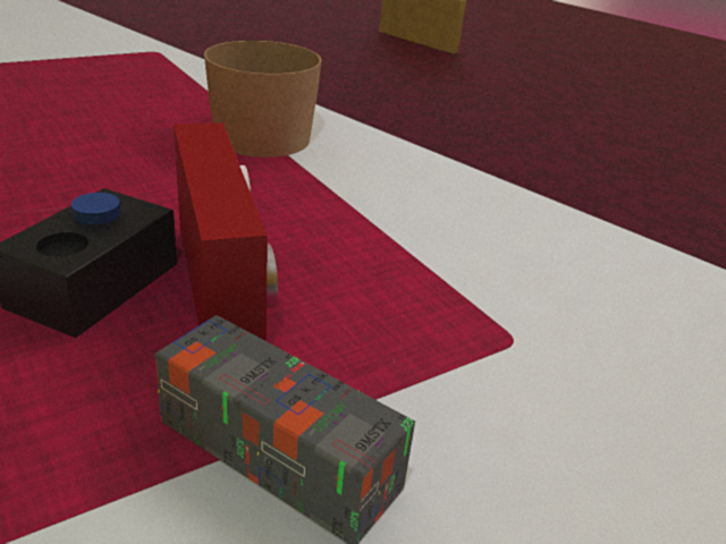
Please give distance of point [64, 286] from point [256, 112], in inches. 9in
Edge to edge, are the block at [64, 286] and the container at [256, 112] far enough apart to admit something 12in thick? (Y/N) N
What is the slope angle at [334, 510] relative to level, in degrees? 90 deg
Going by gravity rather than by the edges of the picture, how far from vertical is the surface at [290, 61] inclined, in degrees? 4 deg
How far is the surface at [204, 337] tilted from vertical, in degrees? 90 deg
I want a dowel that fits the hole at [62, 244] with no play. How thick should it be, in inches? 1in
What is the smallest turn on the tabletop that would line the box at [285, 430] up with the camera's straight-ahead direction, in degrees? 59 deg
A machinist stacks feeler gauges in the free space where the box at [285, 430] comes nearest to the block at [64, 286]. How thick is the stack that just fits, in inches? 3in
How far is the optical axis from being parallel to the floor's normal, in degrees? 58 deg
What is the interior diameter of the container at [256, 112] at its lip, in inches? 3in
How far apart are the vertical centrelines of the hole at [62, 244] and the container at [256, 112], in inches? 9in
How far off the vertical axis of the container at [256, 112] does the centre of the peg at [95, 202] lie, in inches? 8in
